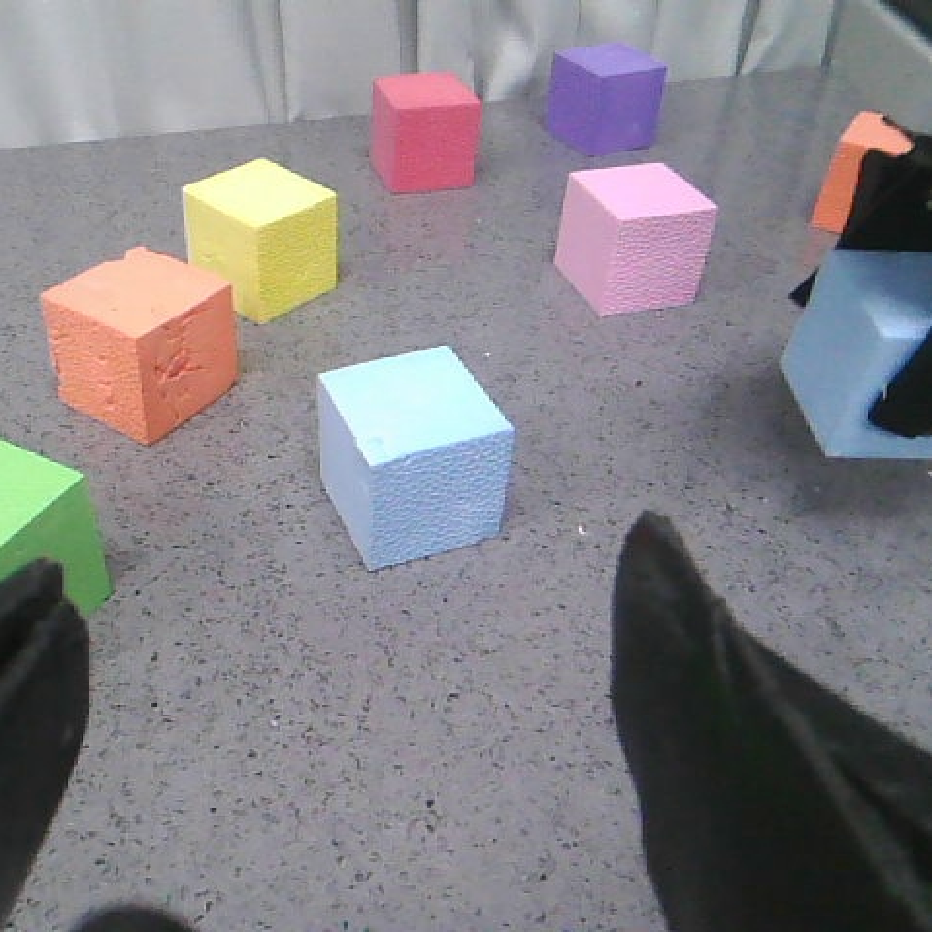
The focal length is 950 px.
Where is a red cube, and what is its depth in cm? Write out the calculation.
Pixel: (428, 117)
Endpoints: (426, 72), (426, 191)
Span in pixels = 191 - 72 = 119 px
Physical span: about 8.1 cm
Depth = focal length * physical span / span in pixels = 950 * 8.1 / 119 = 64.7 cm
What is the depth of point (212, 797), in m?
0.31
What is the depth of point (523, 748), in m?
0.32
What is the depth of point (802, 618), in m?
0.37
